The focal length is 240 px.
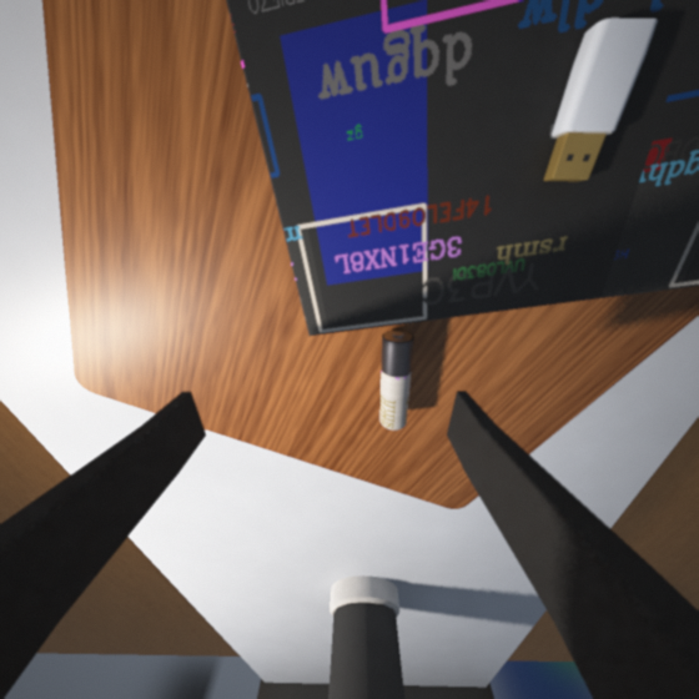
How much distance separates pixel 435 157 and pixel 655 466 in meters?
0.303

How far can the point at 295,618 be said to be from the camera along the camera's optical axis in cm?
38.0

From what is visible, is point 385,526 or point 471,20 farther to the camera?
point 385,526

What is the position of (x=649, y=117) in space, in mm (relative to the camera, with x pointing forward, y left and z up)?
(77, -97, 75)

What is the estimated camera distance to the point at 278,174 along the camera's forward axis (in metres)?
0.087

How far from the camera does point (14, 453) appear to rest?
4.111 feet

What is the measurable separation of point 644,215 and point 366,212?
4.10 inches

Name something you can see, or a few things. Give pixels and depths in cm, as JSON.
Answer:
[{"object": "USB stick", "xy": [597, 94], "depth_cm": 7.0}, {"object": "battery", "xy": [396, 377], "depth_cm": 14.1}, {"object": "box", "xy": [463, 155], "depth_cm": 8.3}]

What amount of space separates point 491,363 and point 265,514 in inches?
10.14

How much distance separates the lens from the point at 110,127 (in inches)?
4.15

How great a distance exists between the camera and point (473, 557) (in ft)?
0.911

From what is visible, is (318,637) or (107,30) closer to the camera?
(107,30)

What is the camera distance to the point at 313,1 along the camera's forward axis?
0.223 ft

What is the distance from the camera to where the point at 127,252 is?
0.129m

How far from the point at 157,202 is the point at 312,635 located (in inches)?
25.35

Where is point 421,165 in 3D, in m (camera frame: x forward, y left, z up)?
(0.085, -0.025, 0.065)

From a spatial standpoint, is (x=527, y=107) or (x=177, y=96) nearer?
(x=527, y=107)

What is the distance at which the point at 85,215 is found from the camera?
0.399 feet
